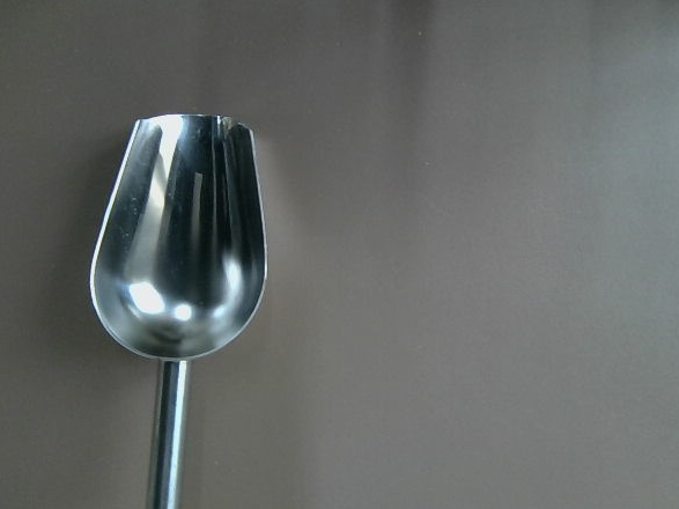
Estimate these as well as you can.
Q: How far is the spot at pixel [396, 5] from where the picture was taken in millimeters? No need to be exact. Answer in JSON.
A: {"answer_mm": 326}
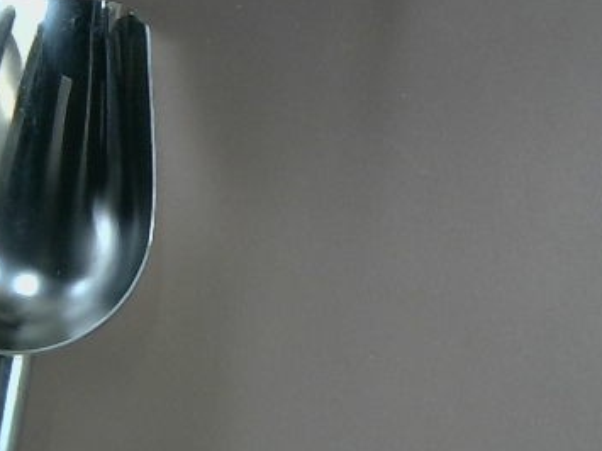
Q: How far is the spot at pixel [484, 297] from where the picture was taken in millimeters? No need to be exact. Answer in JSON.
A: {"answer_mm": 332}
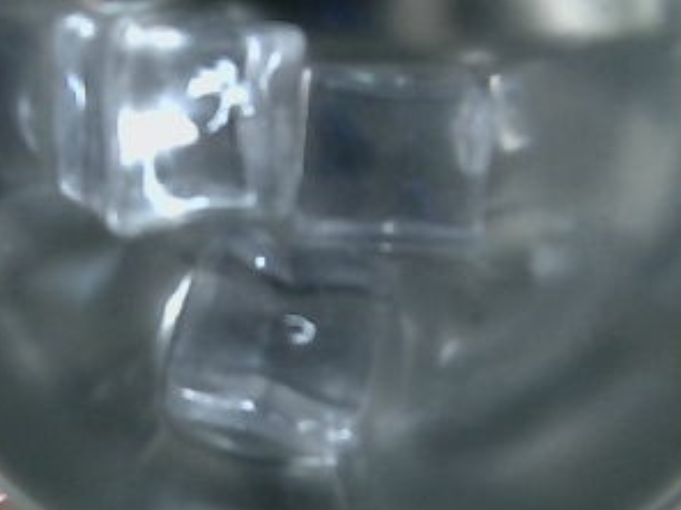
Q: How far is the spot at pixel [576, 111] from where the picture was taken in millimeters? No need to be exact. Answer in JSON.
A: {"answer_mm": 143}
